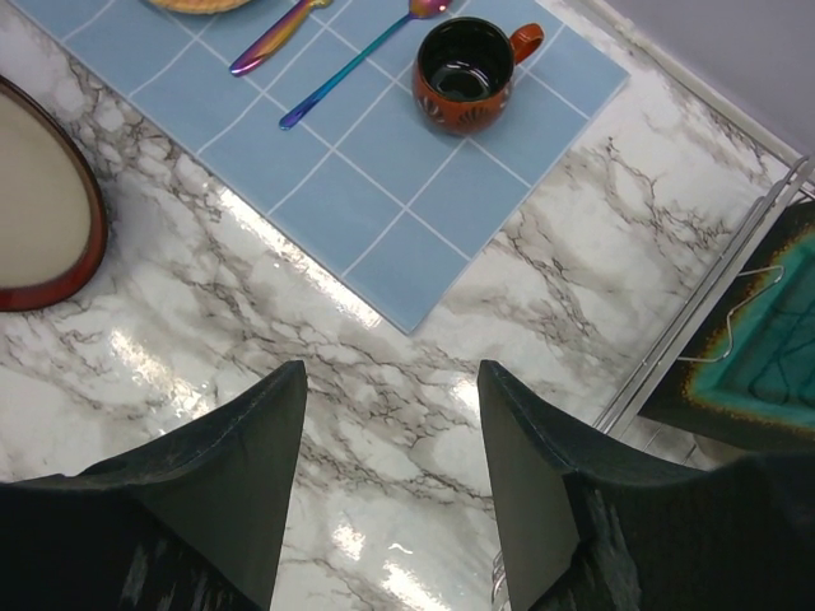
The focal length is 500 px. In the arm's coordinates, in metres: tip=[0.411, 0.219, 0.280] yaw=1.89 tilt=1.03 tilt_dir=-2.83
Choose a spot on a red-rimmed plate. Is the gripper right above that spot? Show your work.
Red-rimmed plate: at (52, 206)
Spot straight below the gripper: (400, 384)
Offset right in the picture ≈ -0.261 m
Offset up in the picture ≈ 0.135 m
Picture right, in the arm's axes = (cos(yaw), sin(yaw)) = (cos(1.89), sin(1.89)) = (-0.314, 0.949)
Picture up, in the arm's axes = (-sin(yaw), cos(yaw)) = (-0.949, -0.314)
Move = offset right · picture right + offset up · picture up = -0.261 · (-0.314, 0.949) + 0.135 · (-0.949, -0.314) = (-0.046, -0.290) m
New position = tip + move = (0.411, 0.219) + (-0.046, -0.290) = (0.365, -0.071) m
Length of the move = √((-0.046)² + (-0.290)²) = 0.294 m
Lined up (within 0.02 m)? 0.294 ≥ 0.02, so no
